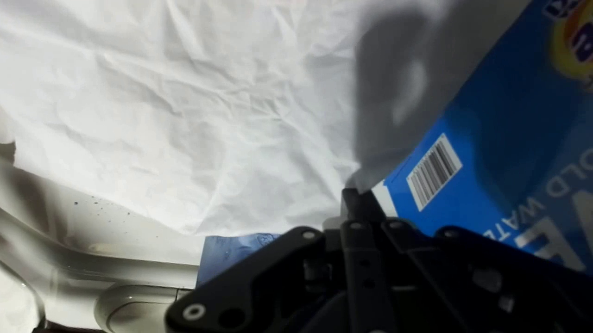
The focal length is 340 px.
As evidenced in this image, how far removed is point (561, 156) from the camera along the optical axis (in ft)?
0.433

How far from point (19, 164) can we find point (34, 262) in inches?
5.44

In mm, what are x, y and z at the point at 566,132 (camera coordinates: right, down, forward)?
(103, -14, 131)

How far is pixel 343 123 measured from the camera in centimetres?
19.0

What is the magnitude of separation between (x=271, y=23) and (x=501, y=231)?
143 millimetres

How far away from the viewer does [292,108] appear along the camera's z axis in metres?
0.188

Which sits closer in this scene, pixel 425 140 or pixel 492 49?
pixel 492 49

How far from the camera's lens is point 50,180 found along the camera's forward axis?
222 mm

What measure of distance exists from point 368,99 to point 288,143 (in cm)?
5.2

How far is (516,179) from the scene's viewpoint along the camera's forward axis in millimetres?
150

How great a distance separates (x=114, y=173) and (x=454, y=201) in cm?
20.0

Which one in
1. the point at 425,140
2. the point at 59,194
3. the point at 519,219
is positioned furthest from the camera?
the point at 59,194

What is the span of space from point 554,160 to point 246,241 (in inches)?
7.00

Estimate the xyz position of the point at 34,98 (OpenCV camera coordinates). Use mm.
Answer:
(-140, -38, 180)

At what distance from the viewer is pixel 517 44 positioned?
157 mm

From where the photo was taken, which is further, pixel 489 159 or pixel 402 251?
pixel 489 159

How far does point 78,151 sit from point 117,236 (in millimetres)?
94

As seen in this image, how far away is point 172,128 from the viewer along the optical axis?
7.68 inches

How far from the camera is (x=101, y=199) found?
0.235 meters

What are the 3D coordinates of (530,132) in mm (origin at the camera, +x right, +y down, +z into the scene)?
(99, -16, 146)

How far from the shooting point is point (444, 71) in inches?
7.03

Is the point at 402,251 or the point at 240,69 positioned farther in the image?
the point at 240,69

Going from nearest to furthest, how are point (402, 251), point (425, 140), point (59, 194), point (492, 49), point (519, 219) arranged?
point (402, 251), point (519, 219), point (492, 49), point (425, 140), point (59, 194)
